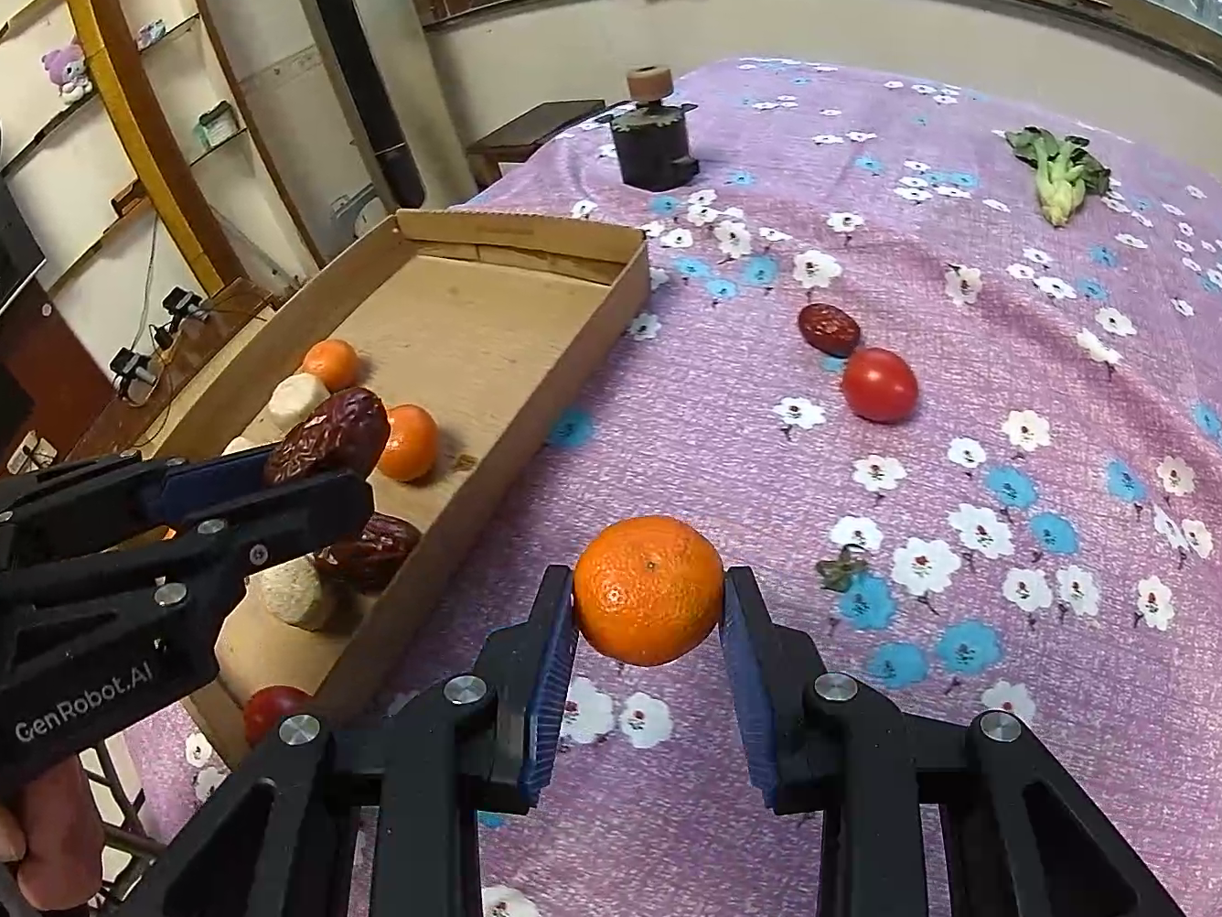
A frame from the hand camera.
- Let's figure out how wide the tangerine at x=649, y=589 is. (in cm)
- 3.0 centimetres.
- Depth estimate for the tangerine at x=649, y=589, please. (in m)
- 0.106 metres.
